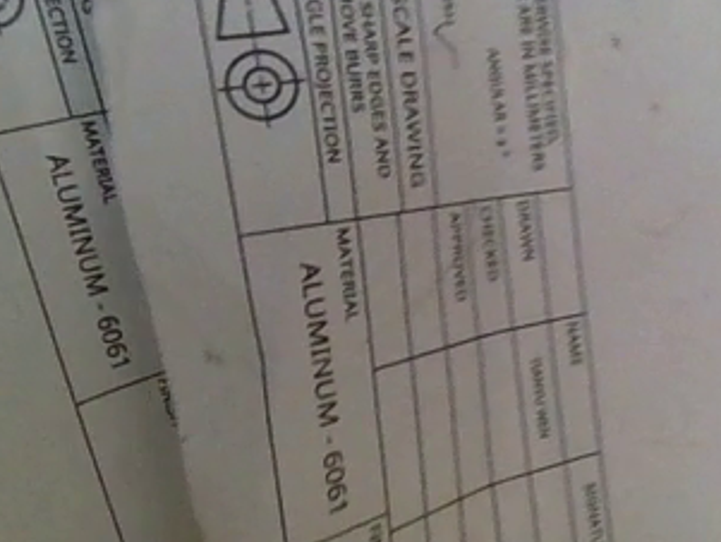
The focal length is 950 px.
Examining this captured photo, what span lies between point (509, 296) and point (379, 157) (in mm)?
20

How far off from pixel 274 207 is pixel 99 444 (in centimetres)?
2.7

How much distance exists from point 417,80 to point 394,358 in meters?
0.03

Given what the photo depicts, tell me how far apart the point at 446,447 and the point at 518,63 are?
0.135 feet

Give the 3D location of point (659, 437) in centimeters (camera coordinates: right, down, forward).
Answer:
(3.5, 1.9, 10.6)

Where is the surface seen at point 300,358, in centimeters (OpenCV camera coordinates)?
(-0.5, 0.8, 9.2)

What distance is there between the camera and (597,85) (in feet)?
0.34

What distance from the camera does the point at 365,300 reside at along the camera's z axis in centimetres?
9.4

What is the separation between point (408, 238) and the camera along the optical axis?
3.75 inches

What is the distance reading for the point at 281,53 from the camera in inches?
3.56

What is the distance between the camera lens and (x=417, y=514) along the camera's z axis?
0.10 meters

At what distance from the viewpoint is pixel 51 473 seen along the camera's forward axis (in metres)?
0.09

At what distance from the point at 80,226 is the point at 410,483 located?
0.132ft

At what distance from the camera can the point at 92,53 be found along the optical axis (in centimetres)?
8.9

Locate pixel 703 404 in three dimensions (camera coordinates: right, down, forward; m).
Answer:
(0.041, 0.016, 0.108)

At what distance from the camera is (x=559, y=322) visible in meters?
0.10

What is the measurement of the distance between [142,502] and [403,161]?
41 mm

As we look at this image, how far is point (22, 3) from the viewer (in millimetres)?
88
